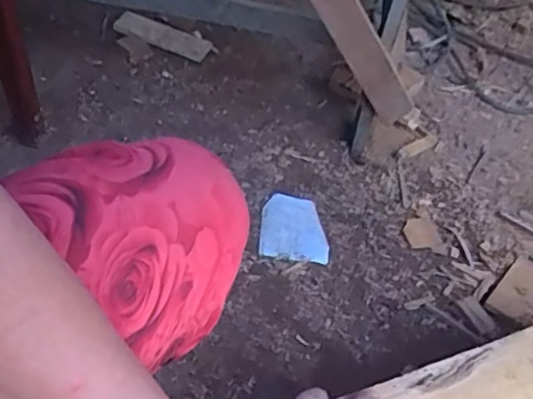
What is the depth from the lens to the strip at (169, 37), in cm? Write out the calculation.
Edge pixels: (118, 17), (209, 52)
Physical span parallel to the image plane ≈ 17.5 cm
Span in pixels = √((209 − 118)² + (52 − 17)²) = 97 px
Focal length ≈ 620 px
Depth = focal length × physical span ÷ span in pixels = 620 × 17.5 ÷ 97 = 111.9 cm
